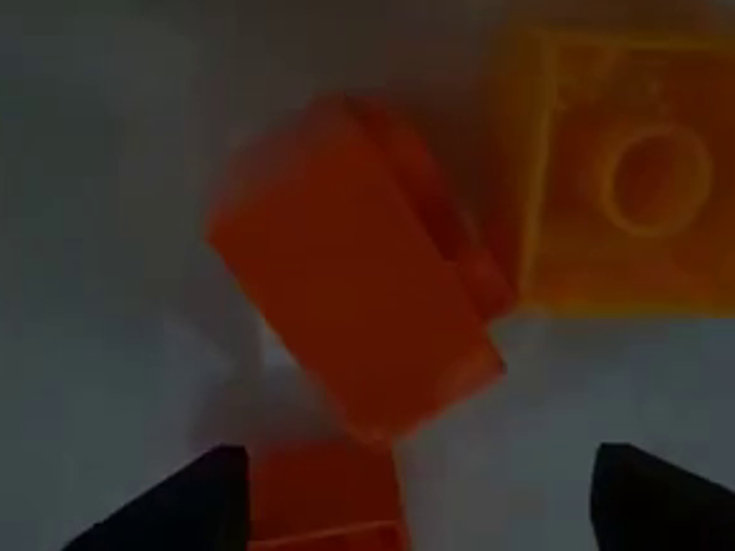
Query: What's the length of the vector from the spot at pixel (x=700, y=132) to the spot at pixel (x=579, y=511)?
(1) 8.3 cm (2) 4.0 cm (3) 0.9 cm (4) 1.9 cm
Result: (1)
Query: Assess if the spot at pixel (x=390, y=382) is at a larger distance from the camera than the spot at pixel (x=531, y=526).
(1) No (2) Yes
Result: (1)
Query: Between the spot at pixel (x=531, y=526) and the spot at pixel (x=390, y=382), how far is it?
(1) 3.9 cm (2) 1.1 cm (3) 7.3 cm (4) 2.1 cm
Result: (3)
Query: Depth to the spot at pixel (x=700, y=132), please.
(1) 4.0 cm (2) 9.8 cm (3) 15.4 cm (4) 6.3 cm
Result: (2)
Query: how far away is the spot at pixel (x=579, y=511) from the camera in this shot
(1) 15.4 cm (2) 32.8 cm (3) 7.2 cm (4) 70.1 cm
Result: (1)
